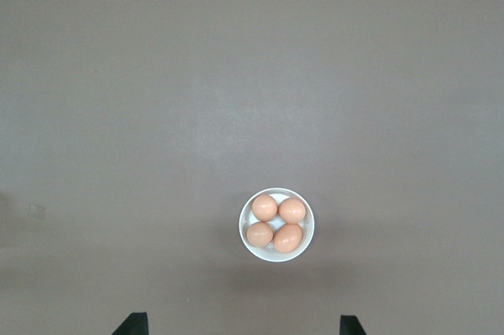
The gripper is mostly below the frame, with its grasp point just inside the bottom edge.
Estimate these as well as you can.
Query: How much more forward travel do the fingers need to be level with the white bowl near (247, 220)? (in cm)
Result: Still 37.5 centimeters.
